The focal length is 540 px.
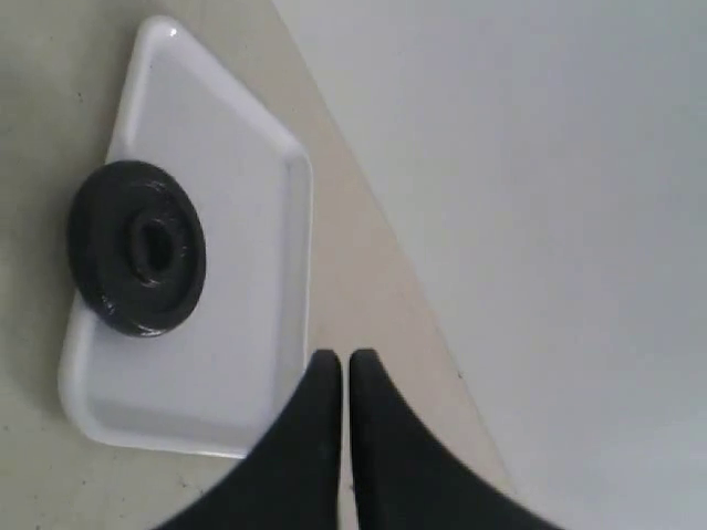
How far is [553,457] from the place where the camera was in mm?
907

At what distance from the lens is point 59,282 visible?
261mm

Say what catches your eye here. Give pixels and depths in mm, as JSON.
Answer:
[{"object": "white tray", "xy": [241, 220], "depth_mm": 400}, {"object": "black plate", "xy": [137, 249], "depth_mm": 274}]

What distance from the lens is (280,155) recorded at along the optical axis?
0.47 m

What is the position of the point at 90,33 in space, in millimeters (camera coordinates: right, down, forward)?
(-150, -132, 307)

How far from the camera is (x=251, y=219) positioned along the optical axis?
41.1 centimetres

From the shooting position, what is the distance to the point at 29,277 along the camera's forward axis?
24.8cm

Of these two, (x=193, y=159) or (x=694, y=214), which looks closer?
(x=193, y=159)

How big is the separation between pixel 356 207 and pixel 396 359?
0.18m

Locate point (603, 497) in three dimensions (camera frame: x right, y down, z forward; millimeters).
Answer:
(418, 388, 942)

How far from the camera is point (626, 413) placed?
2.564 ft

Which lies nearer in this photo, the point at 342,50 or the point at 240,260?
the point at 240,260

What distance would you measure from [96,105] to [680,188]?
513 millimetres

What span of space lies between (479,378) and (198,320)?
579 mm

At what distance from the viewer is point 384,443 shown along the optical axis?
0.08 metres

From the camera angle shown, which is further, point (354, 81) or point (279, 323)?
point (354, 81)

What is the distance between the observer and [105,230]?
0.841 ft

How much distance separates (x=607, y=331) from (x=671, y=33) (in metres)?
0.37
